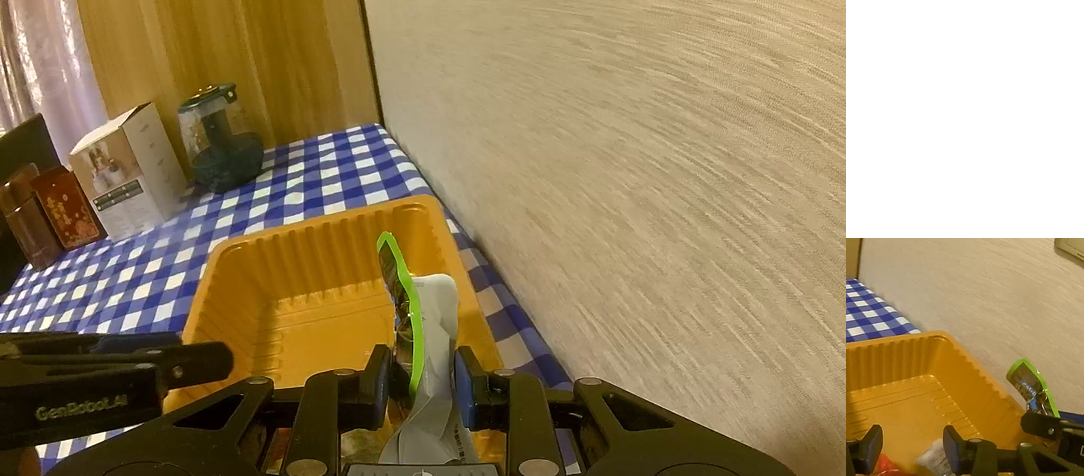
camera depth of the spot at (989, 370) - 0.379 m
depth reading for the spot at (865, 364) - 0.289 m
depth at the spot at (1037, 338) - 0.311 m
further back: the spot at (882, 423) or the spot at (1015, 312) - the spot at (1015, 312)
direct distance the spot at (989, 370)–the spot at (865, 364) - 0.194 m
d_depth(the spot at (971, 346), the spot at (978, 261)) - 0.052 m
